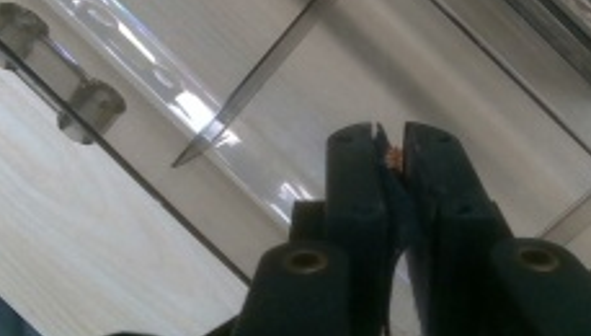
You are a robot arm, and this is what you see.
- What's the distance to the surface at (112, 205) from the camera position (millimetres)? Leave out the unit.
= 225
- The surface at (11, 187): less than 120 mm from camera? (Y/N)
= N
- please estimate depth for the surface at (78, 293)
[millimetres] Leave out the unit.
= 237
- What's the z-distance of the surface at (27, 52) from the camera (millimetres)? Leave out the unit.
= 123
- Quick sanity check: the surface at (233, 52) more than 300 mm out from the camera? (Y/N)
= N
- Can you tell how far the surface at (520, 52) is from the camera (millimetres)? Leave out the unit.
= 181
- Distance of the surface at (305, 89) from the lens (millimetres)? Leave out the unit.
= 199
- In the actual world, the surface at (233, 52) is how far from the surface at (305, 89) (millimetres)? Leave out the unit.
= 29
